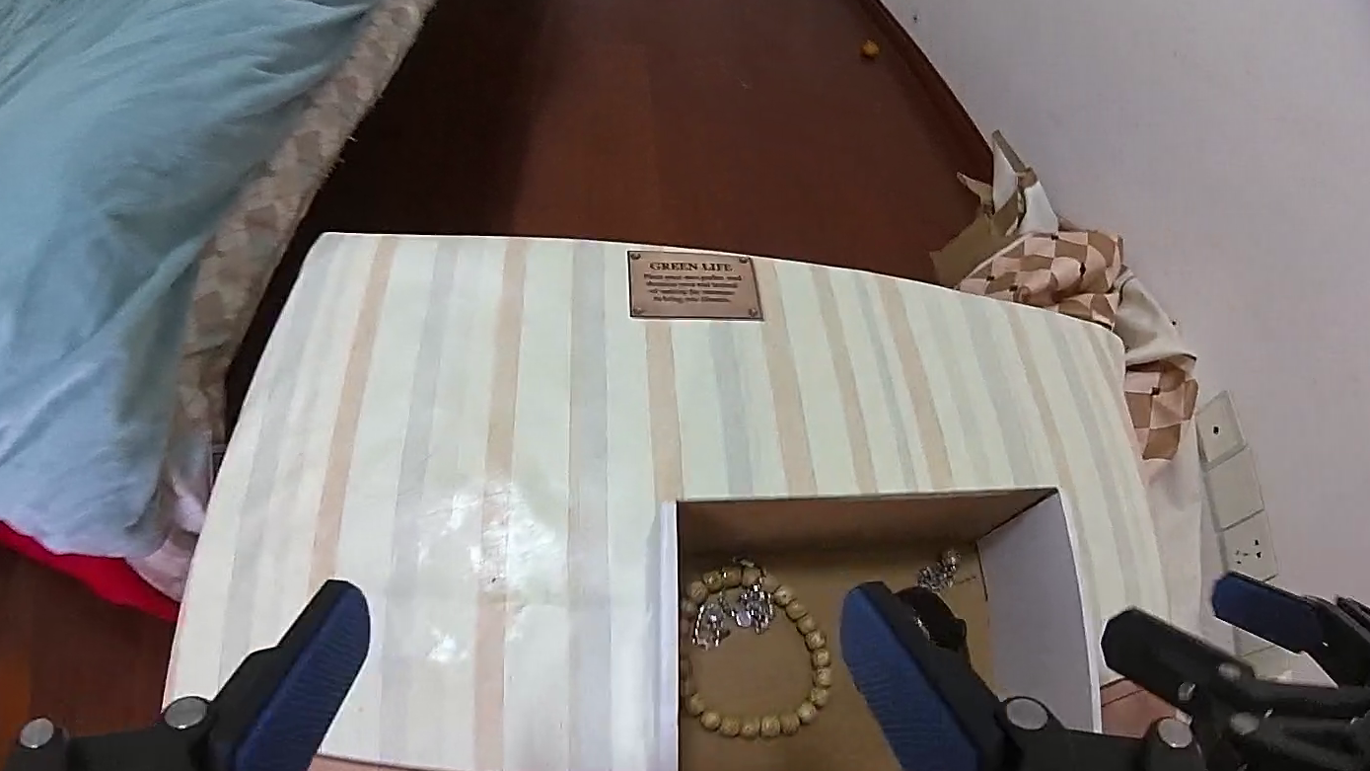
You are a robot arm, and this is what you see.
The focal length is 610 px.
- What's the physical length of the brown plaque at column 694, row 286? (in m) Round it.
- 0.08 metres
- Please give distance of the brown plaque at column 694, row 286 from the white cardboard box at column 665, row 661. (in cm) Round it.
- 22 centimetres
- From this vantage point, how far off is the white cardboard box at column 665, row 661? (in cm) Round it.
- 18 centimetres
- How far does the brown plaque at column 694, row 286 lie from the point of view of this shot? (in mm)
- 335 millimetres
